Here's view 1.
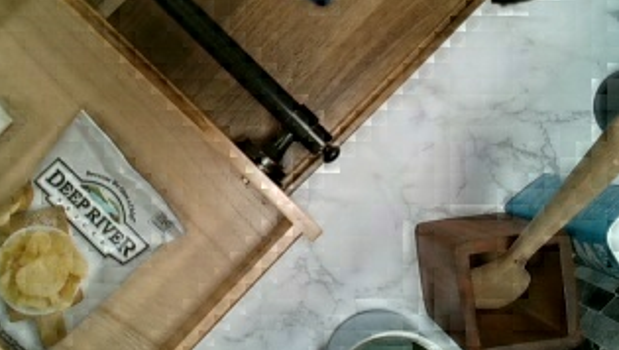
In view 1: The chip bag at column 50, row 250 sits 19.0 inches from the camera.
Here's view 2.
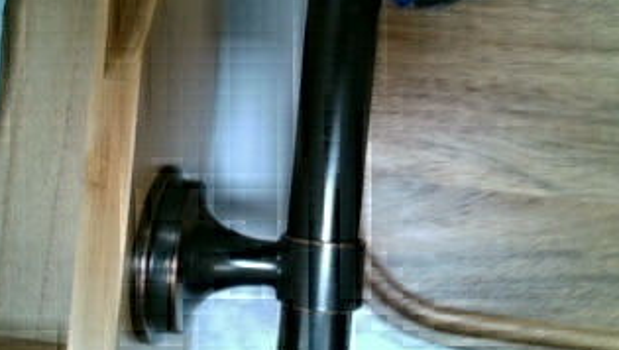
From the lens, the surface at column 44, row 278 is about 9.8 inches away.
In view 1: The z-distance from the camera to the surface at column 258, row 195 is 21.0 inches.
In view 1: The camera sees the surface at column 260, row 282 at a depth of 22.1 inches.
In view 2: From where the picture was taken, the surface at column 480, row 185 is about 9.6 inches away.
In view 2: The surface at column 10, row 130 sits 9.7 inches from the camera.
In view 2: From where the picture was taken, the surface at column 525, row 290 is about 9.8 inches away.
